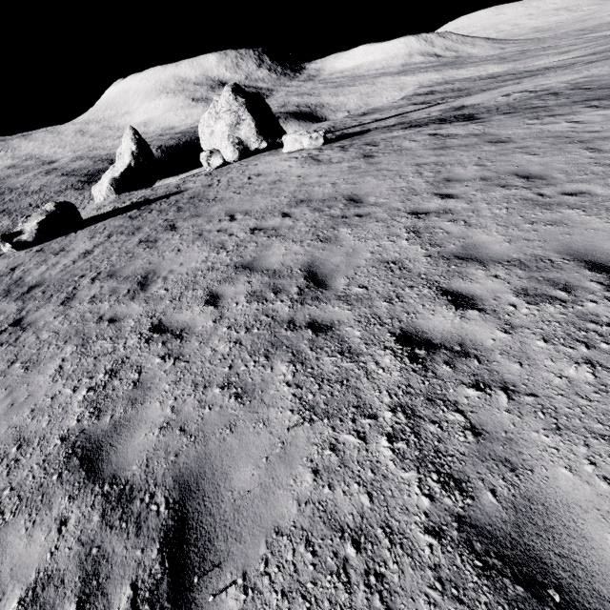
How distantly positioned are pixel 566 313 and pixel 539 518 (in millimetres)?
2481

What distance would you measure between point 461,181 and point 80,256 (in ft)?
38.2

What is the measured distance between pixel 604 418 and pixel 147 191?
885 inches

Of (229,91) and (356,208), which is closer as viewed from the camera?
(356,208)

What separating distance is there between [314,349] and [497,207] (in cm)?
506

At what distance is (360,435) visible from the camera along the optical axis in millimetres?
2965

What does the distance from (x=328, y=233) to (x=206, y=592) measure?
619 centimetres

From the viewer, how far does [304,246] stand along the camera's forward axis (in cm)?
670

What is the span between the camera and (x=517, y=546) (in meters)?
2.09

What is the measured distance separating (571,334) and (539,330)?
28 cm

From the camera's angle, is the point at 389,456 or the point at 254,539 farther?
the point at 389,456

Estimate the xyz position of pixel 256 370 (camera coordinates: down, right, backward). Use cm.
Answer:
(85, -62, -395)

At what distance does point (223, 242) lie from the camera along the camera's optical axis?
315 inches

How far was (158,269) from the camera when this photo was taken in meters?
7.49

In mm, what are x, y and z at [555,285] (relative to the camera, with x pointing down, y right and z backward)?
(-258, 3307, -4031)

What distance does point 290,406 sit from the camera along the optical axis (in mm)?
3395

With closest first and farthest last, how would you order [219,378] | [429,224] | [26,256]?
1. [219,378]
2. [429,224]
3. [26,256]

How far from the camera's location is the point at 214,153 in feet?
88.6

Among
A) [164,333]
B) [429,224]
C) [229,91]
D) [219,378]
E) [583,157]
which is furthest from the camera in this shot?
[229,91]

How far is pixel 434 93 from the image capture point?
6272cm

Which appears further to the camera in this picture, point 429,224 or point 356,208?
point 356,208

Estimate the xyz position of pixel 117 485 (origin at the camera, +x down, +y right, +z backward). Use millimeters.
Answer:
(1800, -1866, -3039)

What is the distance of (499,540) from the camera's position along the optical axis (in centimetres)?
213
